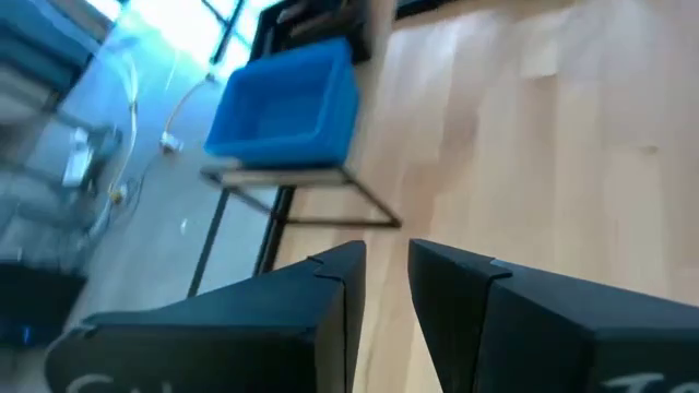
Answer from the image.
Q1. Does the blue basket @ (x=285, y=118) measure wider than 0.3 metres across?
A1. No.

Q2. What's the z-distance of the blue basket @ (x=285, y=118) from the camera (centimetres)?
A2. 42.4 centimetres.

